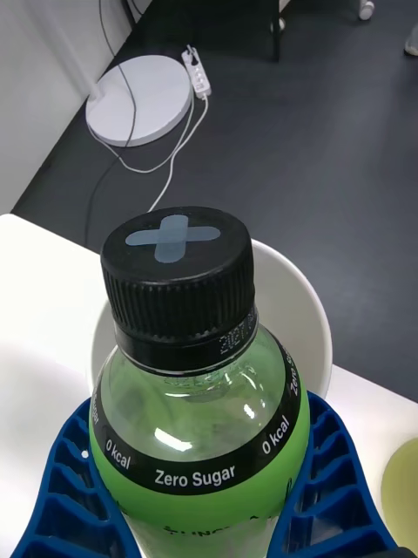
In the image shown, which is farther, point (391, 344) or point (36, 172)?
point (36, 172)

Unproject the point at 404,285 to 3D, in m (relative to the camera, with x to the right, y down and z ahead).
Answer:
(0.681, 0.013, 1.164)

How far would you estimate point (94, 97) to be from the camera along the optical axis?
1765 mm

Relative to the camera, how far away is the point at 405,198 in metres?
1.275

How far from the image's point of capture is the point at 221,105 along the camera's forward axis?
164.3 cm

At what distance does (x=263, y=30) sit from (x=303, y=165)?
0.919m

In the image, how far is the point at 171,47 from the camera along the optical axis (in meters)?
1.884

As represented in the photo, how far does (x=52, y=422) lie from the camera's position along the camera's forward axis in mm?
528

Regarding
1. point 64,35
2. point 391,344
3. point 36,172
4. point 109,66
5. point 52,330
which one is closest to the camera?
point 52,330

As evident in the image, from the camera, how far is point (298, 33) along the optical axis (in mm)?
1721

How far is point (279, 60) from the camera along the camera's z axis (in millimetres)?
1677

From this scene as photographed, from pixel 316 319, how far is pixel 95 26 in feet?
6.756

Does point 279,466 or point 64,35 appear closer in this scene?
point 279,466

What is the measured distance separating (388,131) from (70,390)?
1.516 meters

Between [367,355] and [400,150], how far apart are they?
2.758 feet

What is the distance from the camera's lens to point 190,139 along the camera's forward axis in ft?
5.238

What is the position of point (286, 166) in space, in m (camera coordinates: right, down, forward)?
(0.341, -0.485, 1.433)
